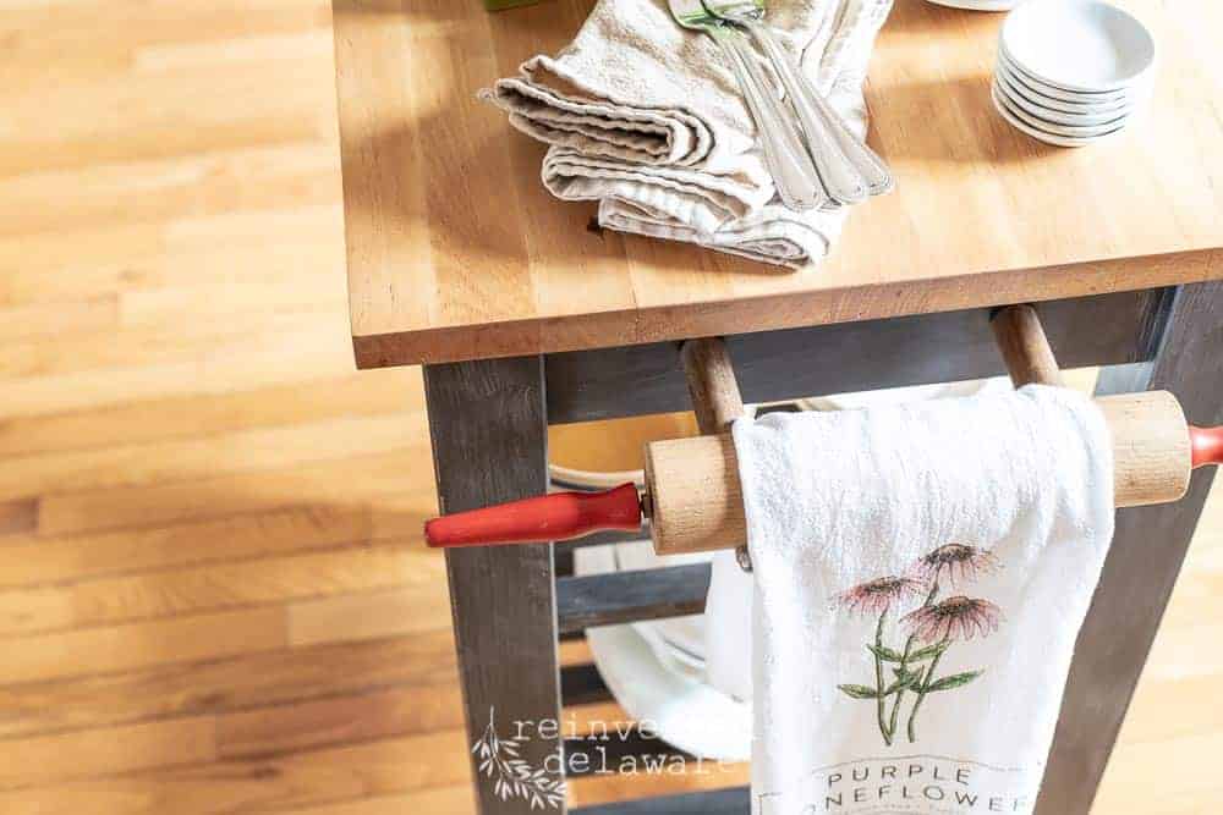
How much is the width of the wooden dowel rod at (719, 486)? Answer: 1.9 inches
Which would need a longer box to fit in, the white ceramic bowl at (1074, 94) or the red rolling pin handle at (539, 518)? Answer: The red rolling pin handle
how far is it the red rolling pin handle at (539, 518) to the wooden dowel rod at (719, 486) Answer: 3.3 inches
Depth reading at the white ceramic bowl at (1074, 94)? Answer: 44.5 inches
